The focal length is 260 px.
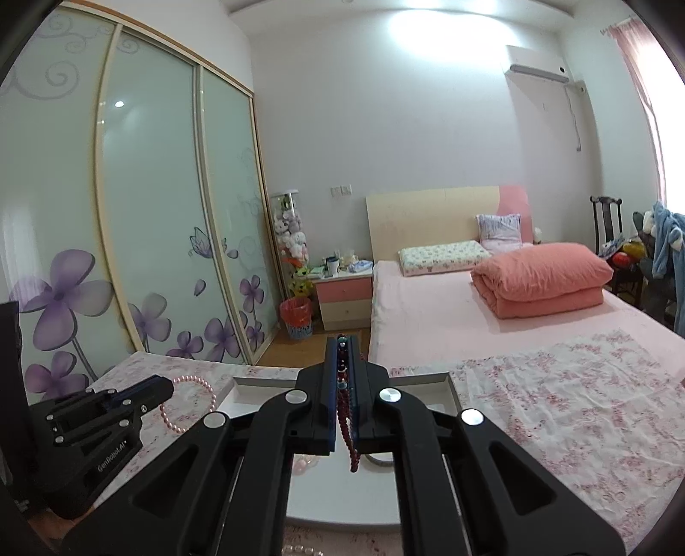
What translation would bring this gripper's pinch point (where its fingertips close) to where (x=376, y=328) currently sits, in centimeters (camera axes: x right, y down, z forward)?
(15.7, 20.0, 108.2)

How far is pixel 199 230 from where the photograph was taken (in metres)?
1.403

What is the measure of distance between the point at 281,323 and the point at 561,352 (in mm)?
2235

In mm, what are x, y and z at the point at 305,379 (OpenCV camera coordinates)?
(-14, 38, 93)

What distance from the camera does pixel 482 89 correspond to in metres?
1.704

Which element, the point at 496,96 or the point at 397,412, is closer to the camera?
the point at 397,412

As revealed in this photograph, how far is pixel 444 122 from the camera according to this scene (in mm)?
1877

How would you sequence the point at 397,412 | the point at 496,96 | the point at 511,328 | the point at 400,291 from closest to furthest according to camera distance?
the point at 397,412 → the point at 511,328 → the point at 400,291 → the point at 496,96

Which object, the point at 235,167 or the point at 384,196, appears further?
the point at 384,196

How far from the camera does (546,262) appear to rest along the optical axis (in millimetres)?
952

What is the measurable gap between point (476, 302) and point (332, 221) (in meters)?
1.433

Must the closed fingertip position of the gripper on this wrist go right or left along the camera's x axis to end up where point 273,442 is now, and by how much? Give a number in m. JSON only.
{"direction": "left", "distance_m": 0.019}

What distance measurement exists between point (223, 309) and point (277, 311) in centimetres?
77.3

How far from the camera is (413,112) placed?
6.213ft

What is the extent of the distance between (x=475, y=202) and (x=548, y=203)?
0.859m

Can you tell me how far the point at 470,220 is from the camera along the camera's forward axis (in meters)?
2.003

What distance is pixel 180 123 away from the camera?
3.794ft

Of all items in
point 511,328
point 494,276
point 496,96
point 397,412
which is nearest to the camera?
point 397,412

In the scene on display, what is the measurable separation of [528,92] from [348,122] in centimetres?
187.9

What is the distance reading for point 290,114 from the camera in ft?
6.697

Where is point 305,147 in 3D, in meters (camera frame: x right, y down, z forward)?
(-0.319, -1.143, 2.114)

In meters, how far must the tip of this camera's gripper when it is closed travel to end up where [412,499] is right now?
0.091

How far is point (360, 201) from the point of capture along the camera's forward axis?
218.5cm

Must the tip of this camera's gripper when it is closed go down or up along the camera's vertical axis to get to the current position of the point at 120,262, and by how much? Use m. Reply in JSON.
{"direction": "up", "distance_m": 0.099}

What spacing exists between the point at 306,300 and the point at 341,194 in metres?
0.951

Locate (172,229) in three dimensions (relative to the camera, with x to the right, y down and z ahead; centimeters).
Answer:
(-89.6, -25.7, 117.1)

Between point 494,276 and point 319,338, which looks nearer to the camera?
point 494,276
